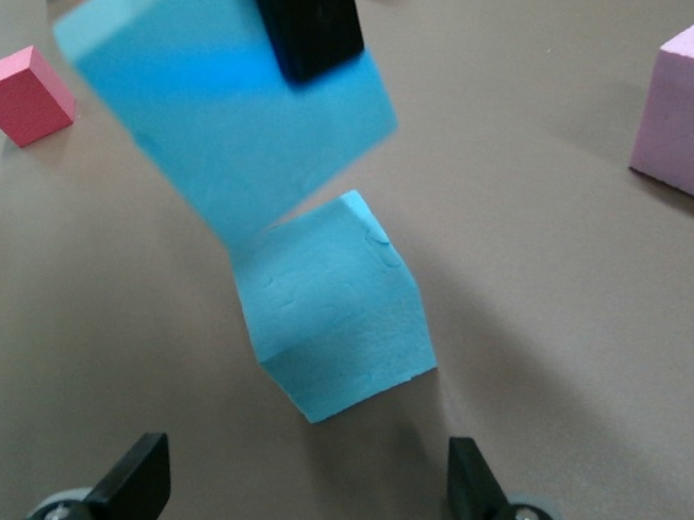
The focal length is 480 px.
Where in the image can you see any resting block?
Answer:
335,310
